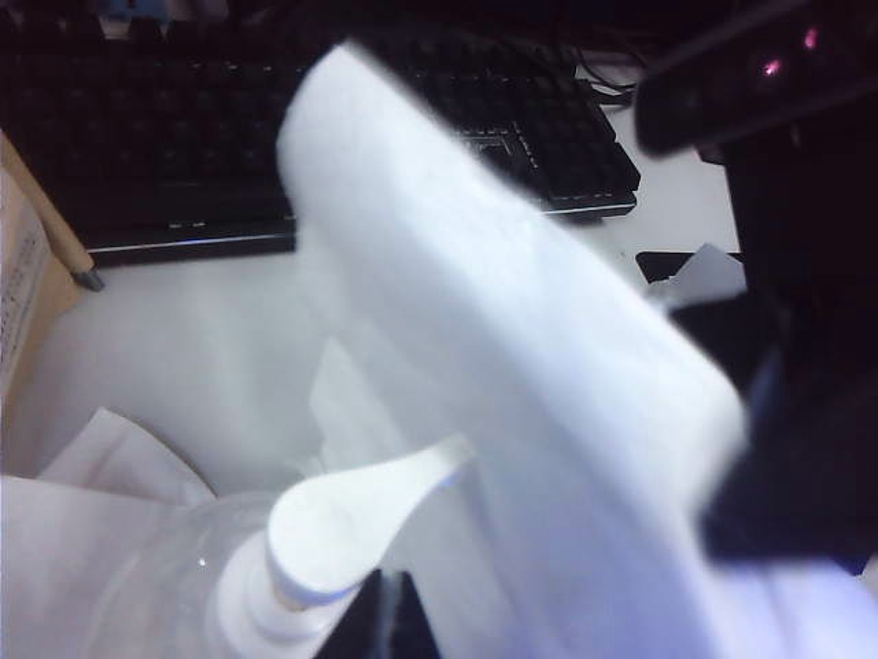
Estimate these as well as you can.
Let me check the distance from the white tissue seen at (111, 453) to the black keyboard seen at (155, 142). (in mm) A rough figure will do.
149 millimeters

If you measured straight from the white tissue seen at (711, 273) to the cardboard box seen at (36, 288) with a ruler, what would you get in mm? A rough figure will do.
305 millimeters

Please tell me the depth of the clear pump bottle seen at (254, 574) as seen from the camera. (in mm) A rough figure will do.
123 millimeters

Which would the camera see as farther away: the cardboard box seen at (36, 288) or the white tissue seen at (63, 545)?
the cardboard box

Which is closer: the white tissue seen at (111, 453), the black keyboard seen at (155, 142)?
the white tissue

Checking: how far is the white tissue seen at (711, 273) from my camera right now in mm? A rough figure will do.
319 millimeters

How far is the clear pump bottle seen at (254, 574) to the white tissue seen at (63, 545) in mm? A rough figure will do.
117 millimeters

